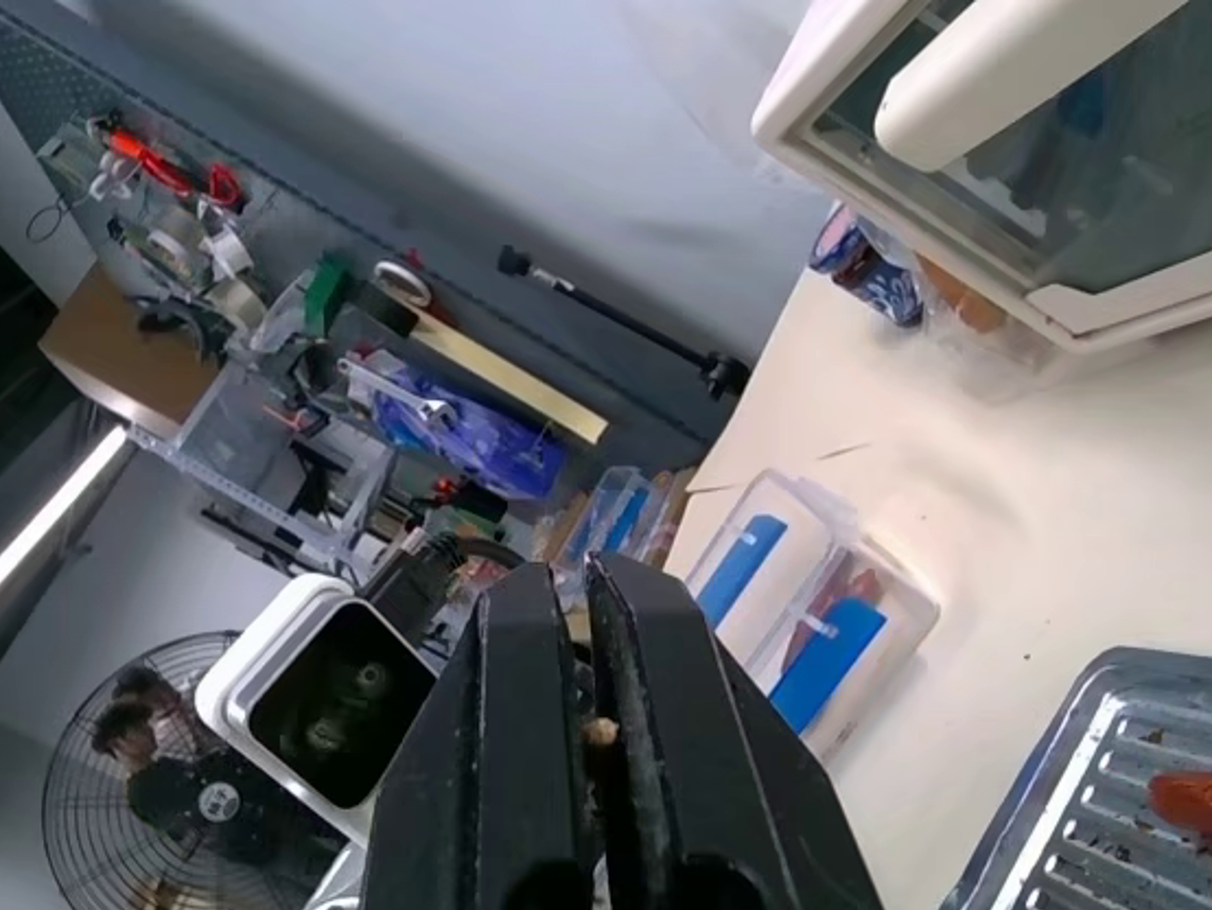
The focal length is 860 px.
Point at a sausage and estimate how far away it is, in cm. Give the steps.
Pixel: (1202, 803)
Edge pixels: (1195, 773), (1195, 830)
Size in the image = 830 − 773 = 57 px
True size ≈ 1.5 cm
Depth = focal length × true size / size in the image = 860 × 1.5 / 57 = 22.6 cm
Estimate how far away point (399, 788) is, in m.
0.066
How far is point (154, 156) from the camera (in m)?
1.335
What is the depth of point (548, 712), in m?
0.067
